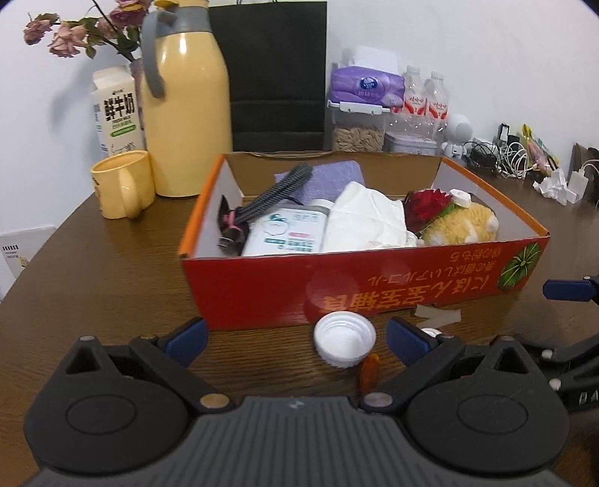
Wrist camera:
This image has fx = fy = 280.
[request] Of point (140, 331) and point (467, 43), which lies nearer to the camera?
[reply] point (140, 331)
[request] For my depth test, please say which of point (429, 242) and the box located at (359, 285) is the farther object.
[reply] point (429, 242)
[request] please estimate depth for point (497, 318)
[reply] 20 cm
